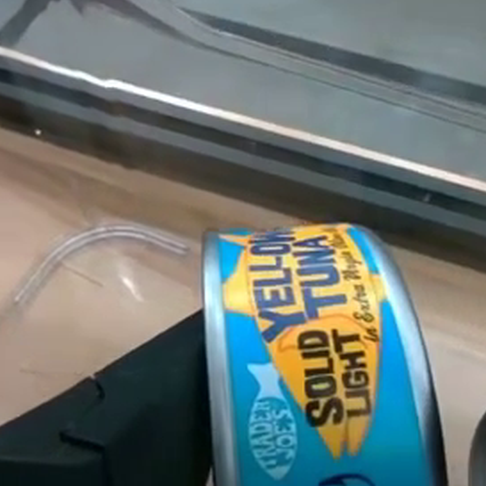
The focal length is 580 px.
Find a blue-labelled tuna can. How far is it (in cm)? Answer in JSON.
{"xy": [330, 477], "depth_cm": 7.8}
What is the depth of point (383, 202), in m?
0.199
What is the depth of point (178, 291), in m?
0.191
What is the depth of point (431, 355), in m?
0.184
